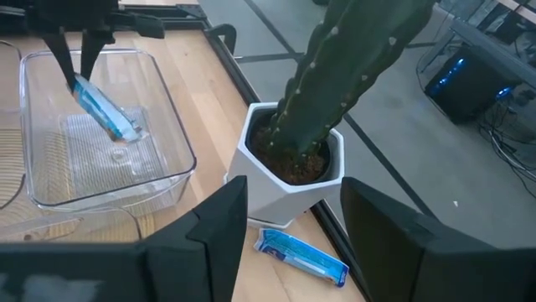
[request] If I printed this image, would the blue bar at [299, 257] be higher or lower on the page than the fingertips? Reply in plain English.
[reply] In the image, the blue bar at [299, 257] appears lower than the fingertips.
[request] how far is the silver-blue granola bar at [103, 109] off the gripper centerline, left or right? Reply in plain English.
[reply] The side-to-side move that centers the gripper on the silver-blue granola bar at [103, 109] is 19.5 centimetres left.
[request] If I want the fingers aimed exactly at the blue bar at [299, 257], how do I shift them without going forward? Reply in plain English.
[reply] You point straight at the blue bar at [299, 257] after moving 3.1 centimetres right and 20.5 centimetres down.
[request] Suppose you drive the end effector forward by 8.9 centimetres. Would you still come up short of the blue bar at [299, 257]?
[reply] Yes.
